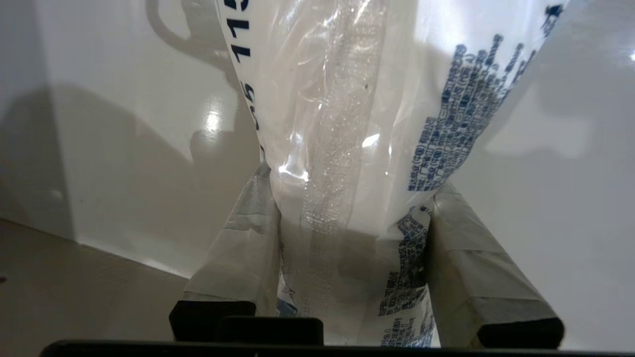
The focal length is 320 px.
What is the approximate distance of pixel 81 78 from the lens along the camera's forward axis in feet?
0.58

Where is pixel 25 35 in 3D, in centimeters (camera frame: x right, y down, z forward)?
(-15.7, -7.9, 17.1)

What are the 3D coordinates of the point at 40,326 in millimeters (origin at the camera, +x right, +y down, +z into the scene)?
(-161, 83, 185)

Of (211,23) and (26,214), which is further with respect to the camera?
(26,214)

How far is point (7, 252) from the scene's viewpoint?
0.22m

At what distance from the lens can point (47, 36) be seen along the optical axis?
0.17 metres

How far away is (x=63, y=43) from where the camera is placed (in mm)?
170

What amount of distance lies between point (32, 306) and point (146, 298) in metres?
0.06

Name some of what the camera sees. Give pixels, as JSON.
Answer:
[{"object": "pack", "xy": [357, 123]}]

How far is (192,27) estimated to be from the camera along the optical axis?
158mm

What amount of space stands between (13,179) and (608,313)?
15.65 inches

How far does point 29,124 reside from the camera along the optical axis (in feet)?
0.63

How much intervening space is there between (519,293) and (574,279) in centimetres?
16.0

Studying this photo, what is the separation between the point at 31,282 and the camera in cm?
20.5

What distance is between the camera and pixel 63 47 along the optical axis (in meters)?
0.17
